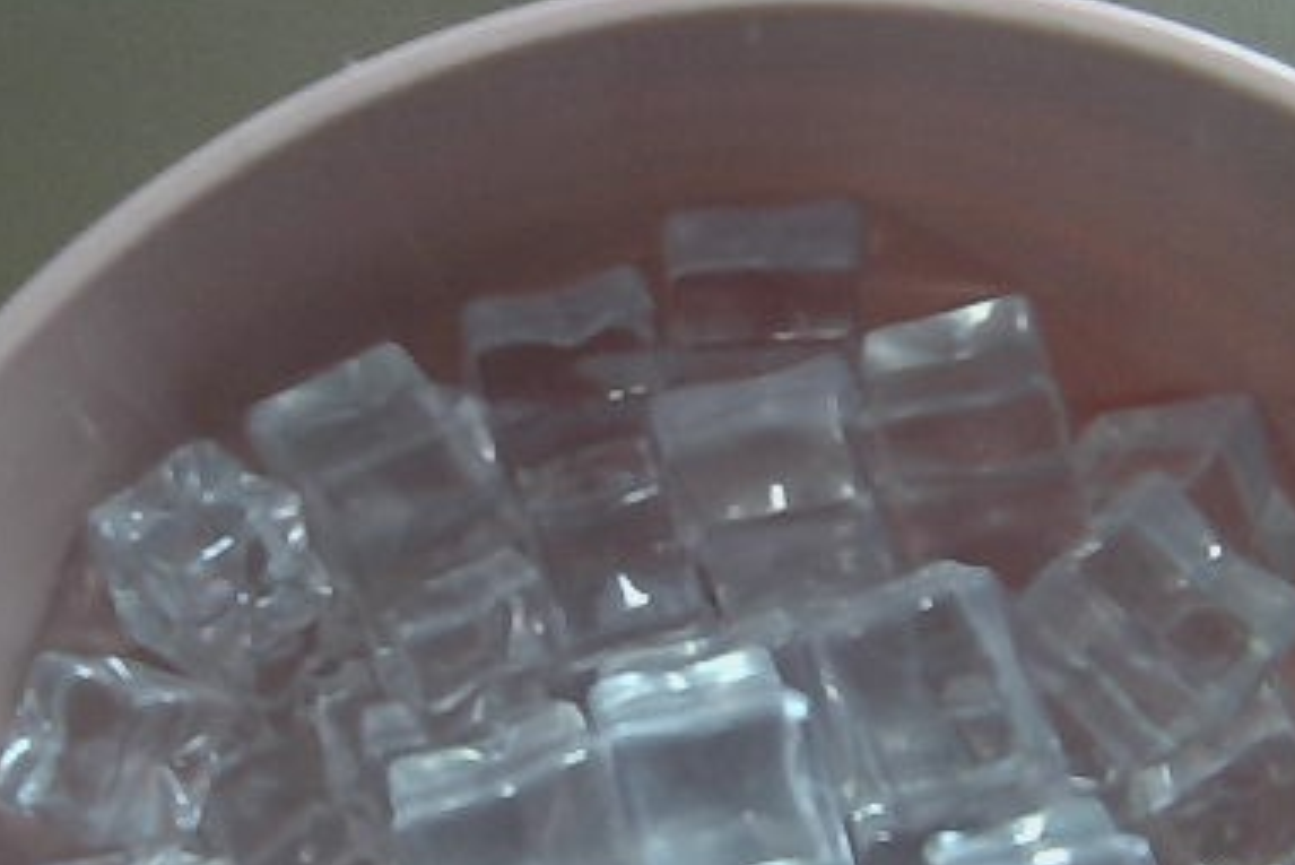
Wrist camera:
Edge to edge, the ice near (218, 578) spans 1.1 inches.
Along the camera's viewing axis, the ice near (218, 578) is 6.9 inches out.
